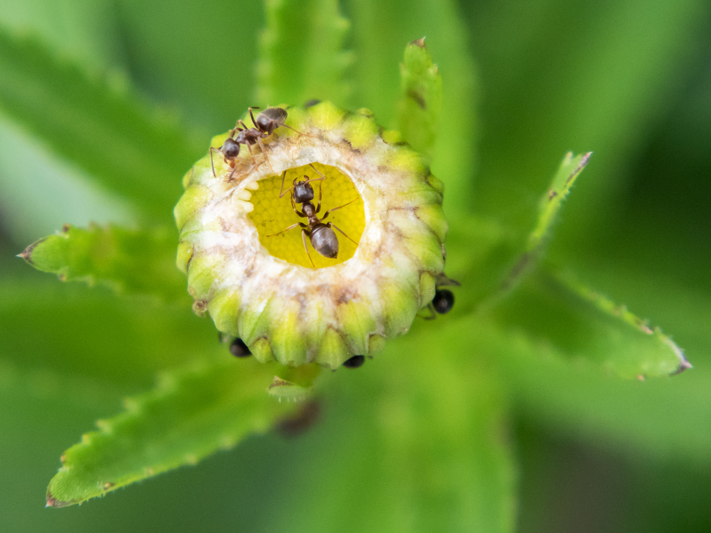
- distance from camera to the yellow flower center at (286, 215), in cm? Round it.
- about 5 centimeters
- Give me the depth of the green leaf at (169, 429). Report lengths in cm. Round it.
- about 6 centimeters
